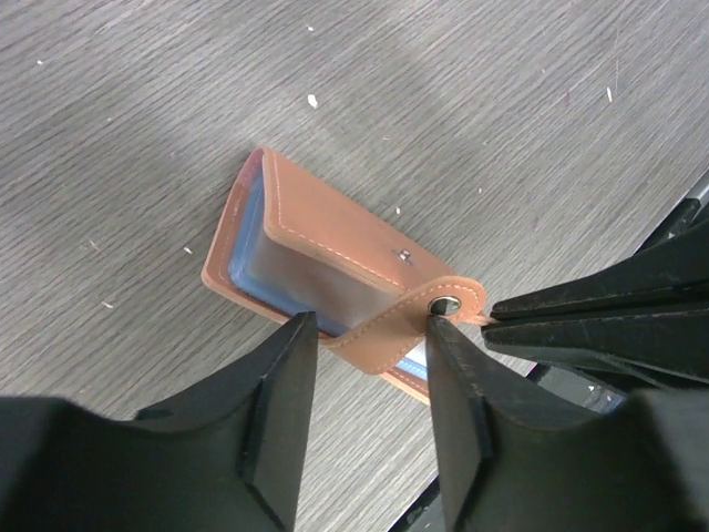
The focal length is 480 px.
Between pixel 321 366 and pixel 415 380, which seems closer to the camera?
pixel 415 380

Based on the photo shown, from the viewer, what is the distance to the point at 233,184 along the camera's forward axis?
194 mm

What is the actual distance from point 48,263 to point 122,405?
5.9cm

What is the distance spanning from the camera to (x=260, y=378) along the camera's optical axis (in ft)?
0.307

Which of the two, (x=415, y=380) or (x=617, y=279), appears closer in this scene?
(x=617, y=279)

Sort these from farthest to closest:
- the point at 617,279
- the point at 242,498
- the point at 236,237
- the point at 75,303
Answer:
the point at 75,303, the point at 236,237, the point at 617,279, the point at 242,498

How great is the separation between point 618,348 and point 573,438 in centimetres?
8.8

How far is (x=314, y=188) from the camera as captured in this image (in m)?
0.172

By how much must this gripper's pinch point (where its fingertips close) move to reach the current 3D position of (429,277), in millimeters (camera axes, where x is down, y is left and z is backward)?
(-15, -22, -16)

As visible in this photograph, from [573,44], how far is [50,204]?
26.6 cm

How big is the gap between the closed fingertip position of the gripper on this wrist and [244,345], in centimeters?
7.5

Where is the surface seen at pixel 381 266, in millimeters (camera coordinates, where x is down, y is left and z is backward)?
(0, -8, -146)

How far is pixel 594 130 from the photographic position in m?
0.274

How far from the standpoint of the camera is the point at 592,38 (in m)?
0.266

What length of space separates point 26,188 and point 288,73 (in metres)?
0.105

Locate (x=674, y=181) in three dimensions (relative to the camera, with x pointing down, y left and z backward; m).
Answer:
(-0.057, -0.216, -0.311)

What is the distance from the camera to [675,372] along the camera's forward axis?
0.104m

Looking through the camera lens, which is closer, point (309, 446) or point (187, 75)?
point (187, 75)

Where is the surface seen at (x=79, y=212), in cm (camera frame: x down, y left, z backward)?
(-1.9, 9.8, -17.4)

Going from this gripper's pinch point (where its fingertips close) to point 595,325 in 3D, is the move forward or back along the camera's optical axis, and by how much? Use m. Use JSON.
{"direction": "back", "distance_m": 0.025}

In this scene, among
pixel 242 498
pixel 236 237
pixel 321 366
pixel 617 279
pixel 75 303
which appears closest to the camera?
pixel 242 498

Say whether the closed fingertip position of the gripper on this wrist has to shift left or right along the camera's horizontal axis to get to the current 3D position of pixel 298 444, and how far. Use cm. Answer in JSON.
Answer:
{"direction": "left", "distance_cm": 1.7}

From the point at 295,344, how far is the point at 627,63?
28.1 cm

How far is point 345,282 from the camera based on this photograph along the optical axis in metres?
0.140

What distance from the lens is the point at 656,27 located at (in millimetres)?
287

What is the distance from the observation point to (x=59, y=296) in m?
0.175

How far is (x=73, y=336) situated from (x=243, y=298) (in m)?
0.077
